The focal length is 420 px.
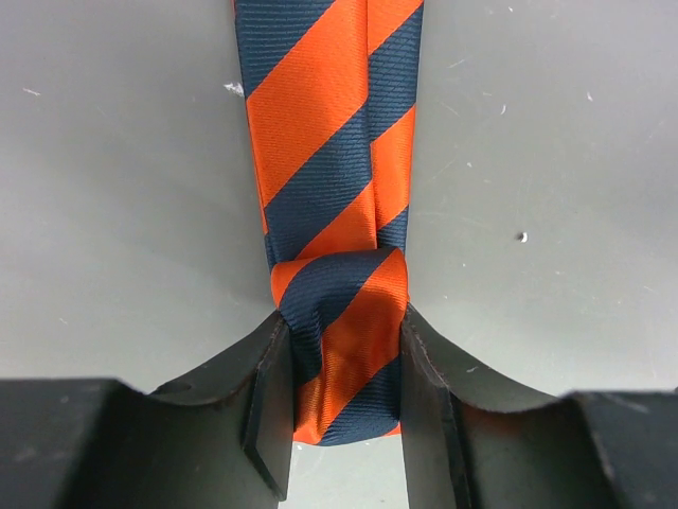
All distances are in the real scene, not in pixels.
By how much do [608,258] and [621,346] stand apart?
4.3 cm

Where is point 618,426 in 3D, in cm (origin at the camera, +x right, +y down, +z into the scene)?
(2.1, 1.3, 3.1)

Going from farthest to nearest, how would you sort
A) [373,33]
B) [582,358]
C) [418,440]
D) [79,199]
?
[582,358] > [79,199] > [373,33] > [418,440]

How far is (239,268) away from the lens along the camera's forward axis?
0.478ft

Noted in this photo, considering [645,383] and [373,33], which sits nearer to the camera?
[373,33]

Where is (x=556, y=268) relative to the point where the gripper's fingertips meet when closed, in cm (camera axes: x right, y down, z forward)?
(7.7, -1.4, 0.1)

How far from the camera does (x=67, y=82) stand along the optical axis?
0.118 meters

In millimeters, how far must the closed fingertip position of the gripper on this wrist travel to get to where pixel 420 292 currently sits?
28

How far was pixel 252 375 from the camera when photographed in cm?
8.1

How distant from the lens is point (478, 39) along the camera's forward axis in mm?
117

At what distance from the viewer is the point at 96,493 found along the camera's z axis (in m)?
0.035

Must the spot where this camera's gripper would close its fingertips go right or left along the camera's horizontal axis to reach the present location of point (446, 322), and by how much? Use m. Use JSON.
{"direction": "right", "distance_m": 0.038}

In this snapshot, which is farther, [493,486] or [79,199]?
[79,199]

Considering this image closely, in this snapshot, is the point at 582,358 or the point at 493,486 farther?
the point at 582,358

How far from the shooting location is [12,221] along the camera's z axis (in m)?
0.135

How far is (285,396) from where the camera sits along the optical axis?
10.7 cm

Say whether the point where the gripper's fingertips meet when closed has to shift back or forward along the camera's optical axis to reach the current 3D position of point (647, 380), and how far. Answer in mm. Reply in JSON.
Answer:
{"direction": "forward", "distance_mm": 26}

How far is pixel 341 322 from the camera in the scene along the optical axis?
123mm

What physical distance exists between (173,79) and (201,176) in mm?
29

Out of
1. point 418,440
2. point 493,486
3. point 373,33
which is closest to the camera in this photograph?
point 493,486

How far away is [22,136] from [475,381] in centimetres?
14.3

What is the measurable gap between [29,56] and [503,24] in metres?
0.134

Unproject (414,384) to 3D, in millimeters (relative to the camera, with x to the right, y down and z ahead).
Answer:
(16, 30, 95)

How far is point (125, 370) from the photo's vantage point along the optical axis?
0.534 feet

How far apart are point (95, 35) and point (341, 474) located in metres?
0.195

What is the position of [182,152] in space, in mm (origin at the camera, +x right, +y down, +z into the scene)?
(-50, -32, 128)

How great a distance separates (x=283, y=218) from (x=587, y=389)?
4.10 inches
